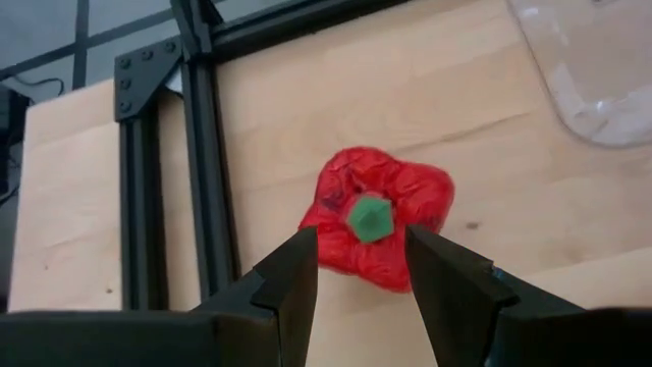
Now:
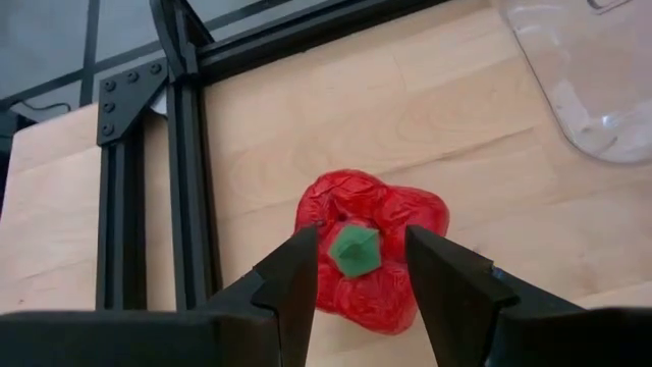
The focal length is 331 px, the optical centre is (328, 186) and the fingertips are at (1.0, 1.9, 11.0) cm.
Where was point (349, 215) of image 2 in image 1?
[365, 187]
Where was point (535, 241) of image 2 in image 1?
[529, 215]
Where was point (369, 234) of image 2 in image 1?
[383, 205]
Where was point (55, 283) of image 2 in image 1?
[79, 252]
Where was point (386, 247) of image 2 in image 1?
[398, 215]
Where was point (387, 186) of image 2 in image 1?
[400, 161]
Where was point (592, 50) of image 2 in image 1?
[590, 39]
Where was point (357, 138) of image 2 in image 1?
[366, 117]
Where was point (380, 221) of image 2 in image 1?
[393, 193]
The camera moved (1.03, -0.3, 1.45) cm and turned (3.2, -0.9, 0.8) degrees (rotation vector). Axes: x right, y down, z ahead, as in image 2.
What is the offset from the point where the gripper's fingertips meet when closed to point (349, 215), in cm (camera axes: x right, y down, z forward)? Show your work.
Match in image 1: (365, 187)
Lens distortion: small
Corrected for the turn = (365, 187) rotated by (-3.2, 0.9, -0.8) degrees = (370, 205)
Shift in x = 370 - 349 = 21 px
Pixels from centre = 370 - 328 = 42 px
Depth = (focal length · move right - pixels from centre · move ahead) / shift = (331 · 1.03 - 42 · 1.45) / 21 = (340.93 - 60.9) / 21 = 280.03 / 21 = 13.3 cm
Right of the camera = (x - centre x) · depth / focal length = (349 - 328) · 13.3 / 331 = 0.8 cm
Down from the camera = (y - centre y) · depth / focal length = (215 - 186) · 13.3 / 331 = 1.2 cm
Offset = (right, down, depth) - fingertips = (0.8, 1.2, 13.3) - (1.0, 1.9, 11.0) = (-0.2, -0.7, 2.3) cm
If I closed now, would that point be between the fingertips? no
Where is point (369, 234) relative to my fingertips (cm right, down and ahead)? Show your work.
Match in image 1: (383, 205)
Lens distortion: small
Corrected for the turn = (383, 205) rotated by (-3.2, 0.9, -0.8) degrees = (389, 223)
Shift in x = 389 - 369 = 20 px
Pixels from centre = 389 - 328 = 61 px
Depth = (focal length · move right - pixels from centre · move ahead) / shift = (331 · 1.03 - 61 · 1.45) / 20 = (340.93 - 88.45) / 20 = 252.48 / 20 = 12.6 cm
Right of the camera = (x - centre x) · depth / focal length = (369 - 328) · 12.6 / 331 = 1.6 cm
Down from the camera = (y - centre y) · depth / focal length = (234 - 186) · 12.6 / 331 = 1.8 cm
Offset = (right, down, depth) - fingertips = (1.6, 1.8, 12.6) - (1.0, 1.9, 11.0) = (0.6, -0.1, 1.6) cm
If I closed now, would that point be between the fingertips? no
